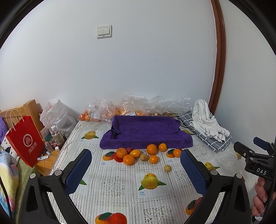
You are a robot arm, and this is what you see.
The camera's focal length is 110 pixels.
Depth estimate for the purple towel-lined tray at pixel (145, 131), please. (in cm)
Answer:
around 52.0 cm
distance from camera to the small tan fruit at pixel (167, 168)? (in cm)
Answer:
around 31.7 cm
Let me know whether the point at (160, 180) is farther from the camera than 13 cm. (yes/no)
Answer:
yes
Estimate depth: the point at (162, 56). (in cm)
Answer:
around 54.3 cm
